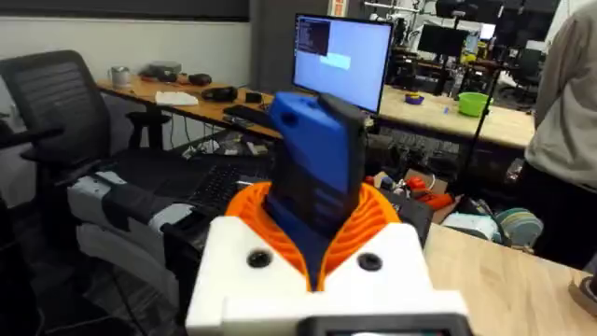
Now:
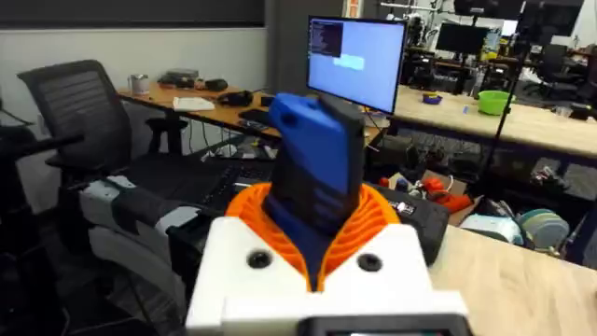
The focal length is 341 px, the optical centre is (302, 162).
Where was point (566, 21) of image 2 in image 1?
[540, 26]
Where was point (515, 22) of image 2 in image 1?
[493, 26]
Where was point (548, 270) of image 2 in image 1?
[525, 266]
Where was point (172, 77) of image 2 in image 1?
[153, 71]
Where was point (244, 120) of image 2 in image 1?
[229, 116]
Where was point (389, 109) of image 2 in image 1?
[374, 108]
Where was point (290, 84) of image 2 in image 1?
[275, 81]
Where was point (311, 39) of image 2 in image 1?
[297, 37]
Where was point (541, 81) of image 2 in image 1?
[516, 84]
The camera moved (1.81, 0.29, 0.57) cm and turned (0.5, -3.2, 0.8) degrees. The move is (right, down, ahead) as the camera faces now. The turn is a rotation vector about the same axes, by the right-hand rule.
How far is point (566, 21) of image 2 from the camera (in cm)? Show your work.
In image 1: (540, 26)
Lens distortion: small
With the camera's turn undone = (540, 26) rotated by (-0.5, 3.2, -0.8) degrees = (567, 20)
Shift in x = 567 - 566 = 1 px, too small to triangulate
Depth ≈ 586.8 cm
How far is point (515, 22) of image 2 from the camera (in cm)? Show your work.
In image 1: (493, 26)
Lens distortion: small
With the camera's turn undone = (493, 26) rotated by (-0.5, 3.2, -0.8) degrees = (516, 22)
Shift in x = 516 - 515 = 1 px, too small to triangulate
Depth ≈ 609.2 cm
